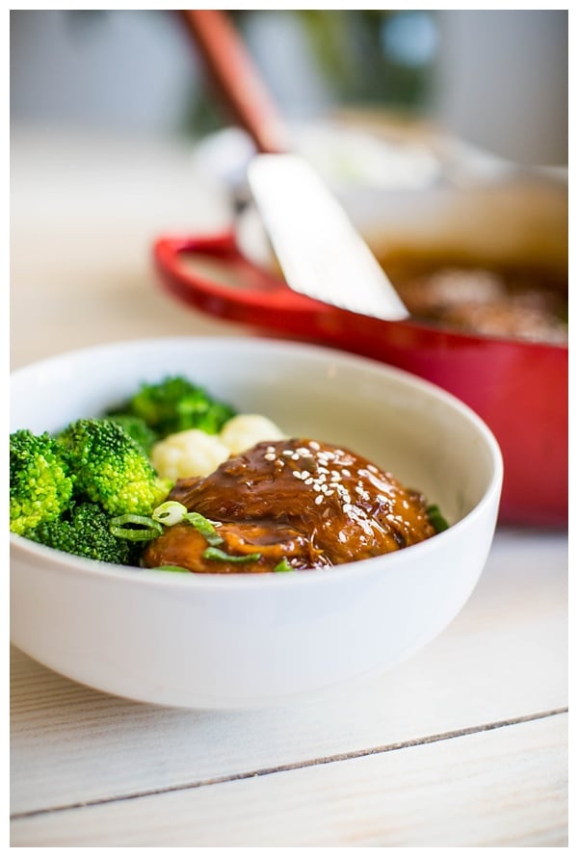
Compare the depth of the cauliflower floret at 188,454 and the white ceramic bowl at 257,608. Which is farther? cauliflower floret
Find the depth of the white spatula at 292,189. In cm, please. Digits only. 64.4
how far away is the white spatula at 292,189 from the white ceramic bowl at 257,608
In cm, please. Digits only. 31.9
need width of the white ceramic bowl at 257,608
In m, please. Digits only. 0.151
